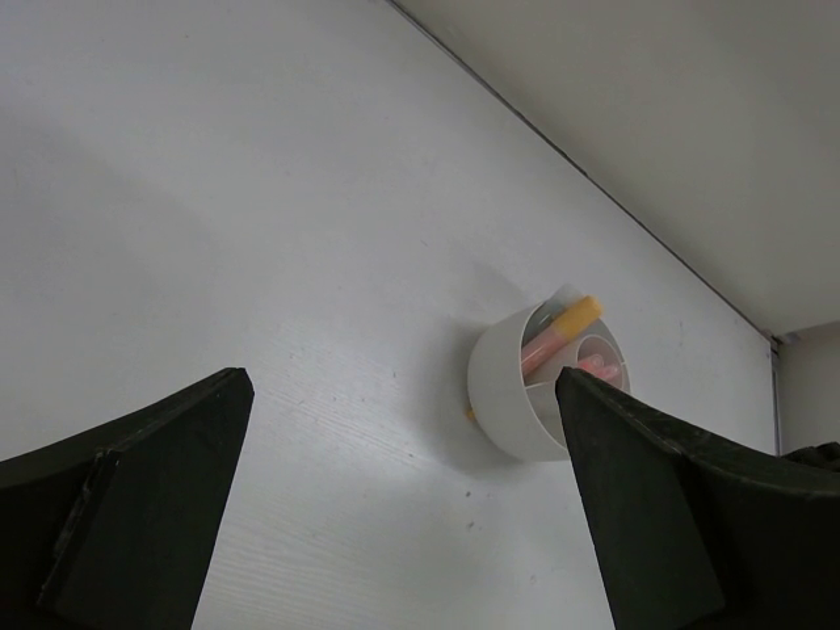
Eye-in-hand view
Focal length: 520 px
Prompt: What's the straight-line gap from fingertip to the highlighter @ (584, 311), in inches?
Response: 13

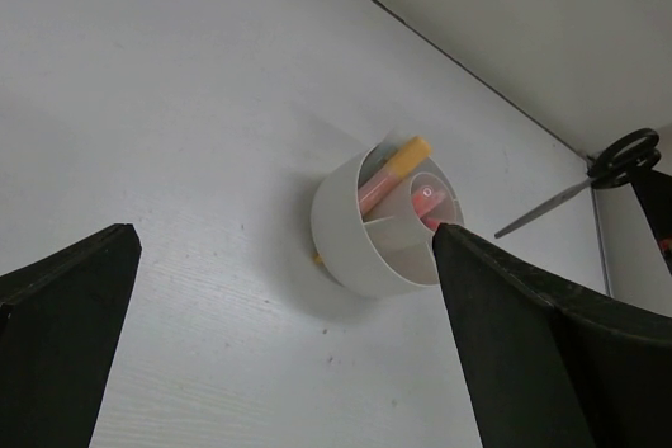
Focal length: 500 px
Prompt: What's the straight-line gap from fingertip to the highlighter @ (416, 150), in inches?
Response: 13

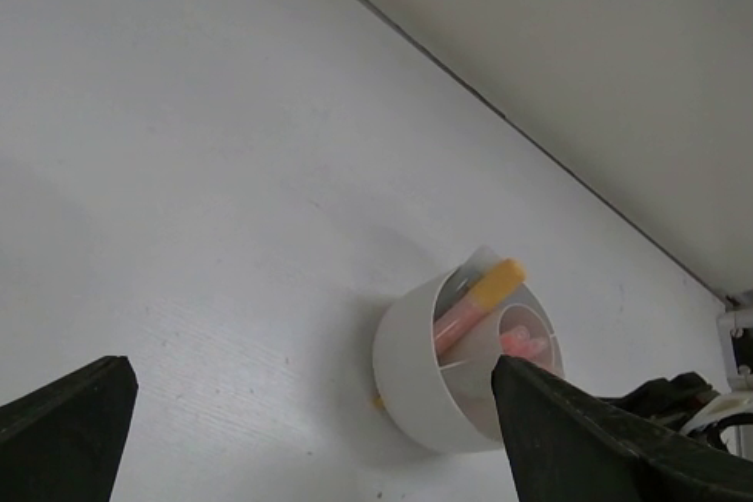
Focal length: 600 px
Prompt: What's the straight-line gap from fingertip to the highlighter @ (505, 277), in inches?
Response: 13

